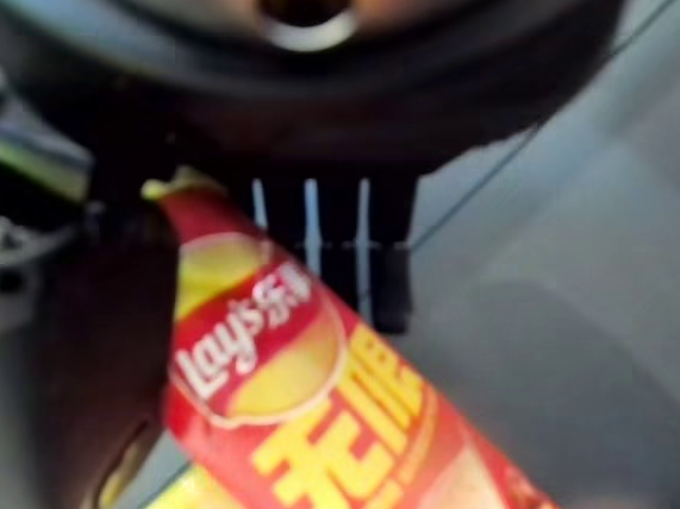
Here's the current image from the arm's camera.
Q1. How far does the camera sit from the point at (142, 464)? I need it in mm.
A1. 78

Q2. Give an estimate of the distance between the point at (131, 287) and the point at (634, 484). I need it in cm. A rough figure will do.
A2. 25

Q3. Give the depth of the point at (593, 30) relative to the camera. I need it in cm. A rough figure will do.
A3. 6

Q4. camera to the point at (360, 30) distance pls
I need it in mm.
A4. 48

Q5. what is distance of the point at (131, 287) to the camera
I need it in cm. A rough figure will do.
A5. 6

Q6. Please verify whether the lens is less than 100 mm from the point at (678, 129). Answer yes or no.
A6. no

